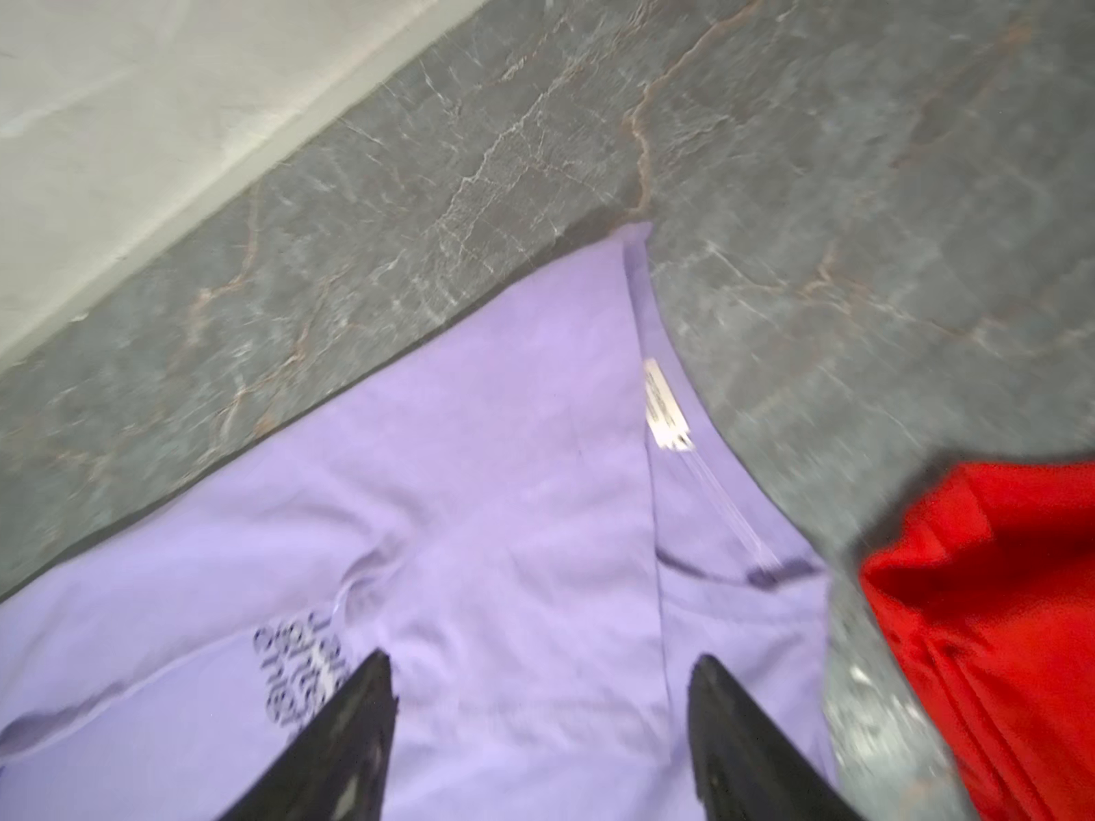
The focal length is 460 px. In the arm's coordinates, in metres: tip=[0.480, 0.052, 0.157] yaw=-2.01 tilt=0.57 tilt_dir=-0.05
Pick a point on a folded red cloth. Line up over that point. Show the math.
Folded red cloth: at (1052, 604)
Going straight down, the gripper lands at: (607, 532)
Offset right in the image ≈ 0.166 m
Offset up in the image ≈ -0.012 m
Image right, in the arm's axes = (cos(yaw), sin(yaw)) = (cos(-2.01), sin(-2.01)) = (-0.425, -0.905)
Image up, in the arm's axes = (-sin(yaw), cos(yaw)) = (0.905, -0.425)
Move = offset right × image right + offset up × image up = 0.166 × (-0.425, -0.905) + (-0.012) × (0.905, -0.425) = (-0.081, -0.145) m
Target = tip + move = (0.480, 0.052) + (-0.081, -0.145) = (0.399, -0.093) m
Distance to move = √((-0.081)² + (-0.145)²) = 0.166 m
Lined up already (within 0.02 m)? 0.166 ≥ 0.02, so no
